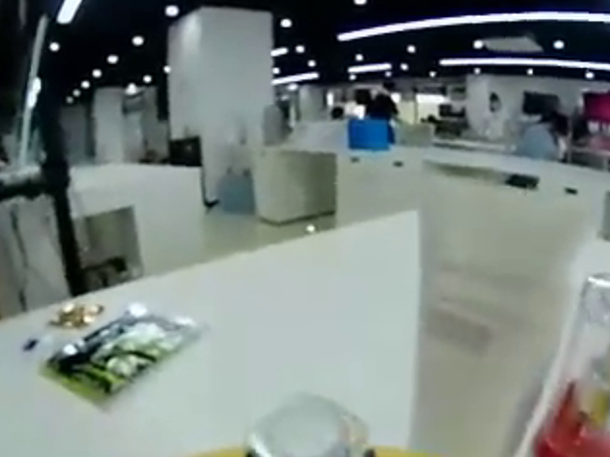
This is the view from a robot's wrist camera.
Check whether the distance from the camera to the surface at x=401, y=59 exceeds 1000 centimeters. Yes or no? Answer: No
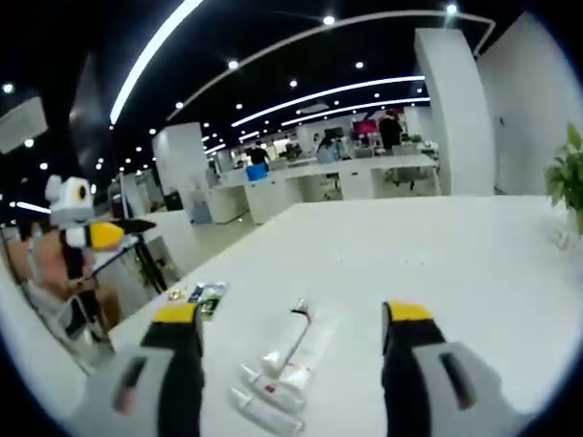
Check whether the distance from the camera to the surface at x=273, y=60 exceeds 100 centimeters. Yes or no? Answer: Yes
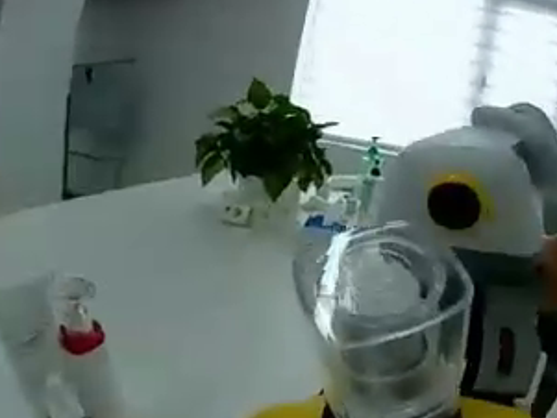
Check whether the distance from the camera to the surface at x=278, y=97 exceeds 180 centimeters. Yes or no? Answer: No
